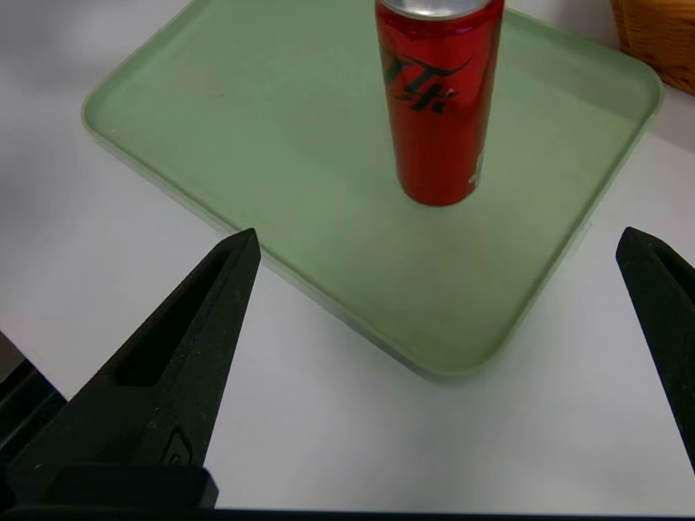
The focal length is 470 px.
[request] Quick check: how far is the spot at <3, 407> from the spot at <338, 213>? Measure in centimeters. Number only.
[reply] 35.8
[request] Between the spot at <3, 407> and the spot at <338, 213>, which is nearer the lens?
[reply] spot at <338, 213>
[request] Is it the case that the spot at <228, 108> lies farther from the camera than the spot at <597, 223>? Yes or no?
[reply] yes
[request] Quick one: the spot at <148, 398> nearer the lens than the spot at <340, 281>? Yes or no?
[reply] yes
